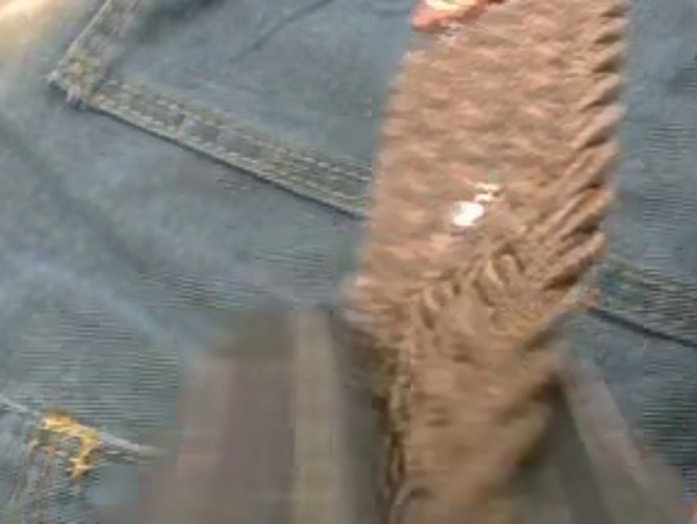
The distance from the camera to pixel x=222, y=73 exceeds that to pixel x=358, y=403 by 0.229m.
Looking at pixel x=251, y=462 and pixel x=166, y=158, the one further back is pixel x=166, y=158.
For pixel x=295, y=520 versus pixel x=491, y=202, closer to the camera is pixel x=295, y=520.
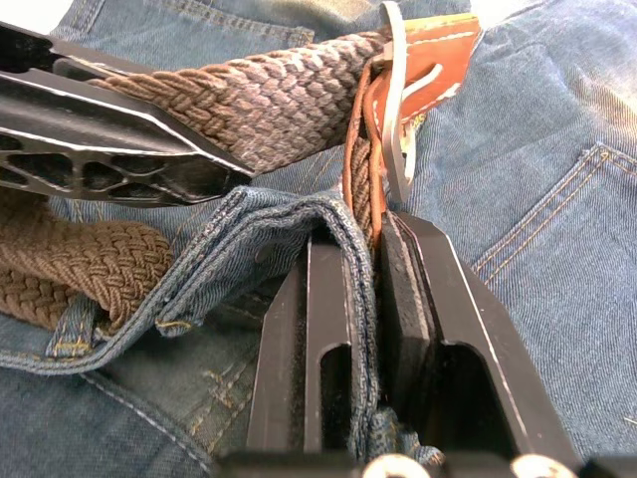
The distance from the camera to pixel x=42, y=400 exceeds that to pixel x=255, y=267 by 0.022m.
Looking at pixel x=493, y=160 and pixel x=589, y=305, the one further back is pixel x=493, y=160.
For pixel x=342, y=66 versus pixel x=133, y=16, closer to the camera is pixel x=342, y=66.
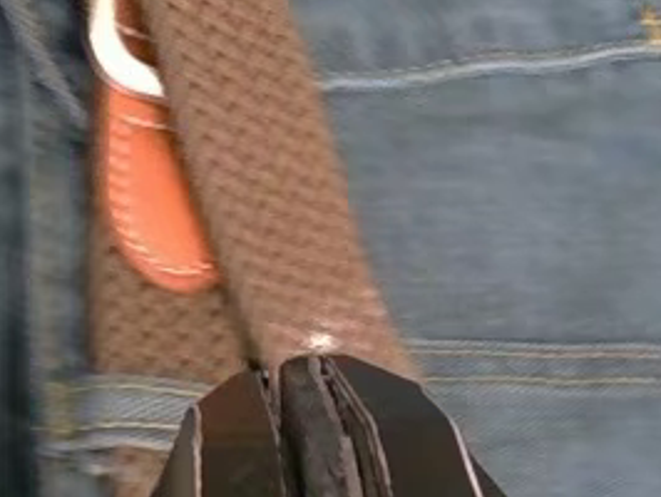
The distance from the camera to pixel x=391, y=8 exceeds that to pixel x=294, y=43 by 0.042m.
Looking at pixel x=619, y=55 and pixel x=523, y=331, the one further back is pixel x=619, y=55.
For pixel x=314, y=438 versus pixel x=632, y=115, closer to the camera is pixel x=314, y=438.
